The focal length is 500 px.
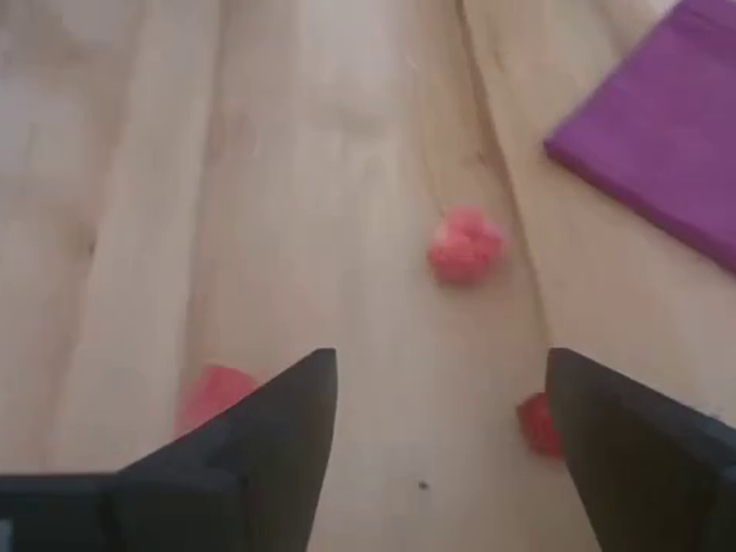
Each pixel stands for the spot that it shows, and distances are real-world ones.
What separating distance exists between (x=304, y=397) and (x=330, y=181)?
0.157 meters

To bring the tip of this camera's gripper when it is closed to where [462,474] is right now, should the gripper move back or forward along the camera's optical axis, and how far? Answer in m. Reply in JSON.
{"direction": "forward", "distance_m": 0.050}

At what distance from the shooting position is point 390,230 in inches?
8.12

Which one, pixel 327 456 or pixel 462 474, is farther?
pixel 462 474

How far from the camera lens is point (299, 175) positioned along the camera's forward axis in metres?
0.229

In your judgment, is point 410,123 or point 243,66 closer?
point 410,123

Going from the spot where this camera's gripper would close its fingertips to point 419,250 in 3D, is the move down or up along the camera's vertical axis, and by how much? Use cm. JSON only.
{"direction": "up", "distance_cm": 2.9}

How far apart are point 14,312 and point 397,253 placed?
164 millimetres

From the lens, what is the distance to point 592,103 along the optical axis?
0.212m

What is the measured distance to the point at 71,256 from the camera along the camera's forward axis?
8.99 inches

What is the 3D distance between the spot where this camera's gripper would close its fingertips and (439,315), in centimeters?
7.8

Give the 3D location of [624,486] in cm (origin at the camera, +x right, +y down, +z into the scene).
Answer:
(4.0, 3.3, 7.4)

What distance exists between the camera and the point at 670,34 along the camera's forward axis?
0.220m

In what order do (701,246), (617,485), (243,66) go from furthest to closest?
(243,66) → (701,246) → (617,485)

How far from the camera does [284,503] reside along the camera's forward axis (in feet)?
0.236

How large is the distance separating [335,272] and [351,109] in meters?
0.090

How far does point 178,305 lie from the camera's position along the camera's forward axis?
0.678 feet

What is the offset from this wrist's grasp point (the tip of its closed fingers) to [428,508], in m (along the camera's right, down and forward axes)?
(0.001, 0.054, 0.047)

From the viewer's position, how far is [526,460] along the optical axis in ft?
0.512

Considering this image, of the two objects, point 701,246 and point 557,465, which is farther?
point 701,246

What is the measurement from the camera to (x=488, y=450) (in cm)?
16.0

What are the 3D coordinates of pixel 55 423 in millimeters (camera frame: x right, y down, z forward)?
(-116, 55, 191)

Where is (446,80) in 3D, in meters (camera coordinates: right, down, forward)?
(0.039, -0.096, 0.242)

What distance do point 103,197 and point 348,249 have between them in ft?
0.412

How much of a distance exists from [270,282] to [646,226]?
0.496ft

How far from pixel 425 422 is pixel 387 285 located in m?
0.055

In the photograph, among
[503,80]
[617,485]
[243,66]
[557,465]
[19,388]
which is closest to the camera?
[617,485]
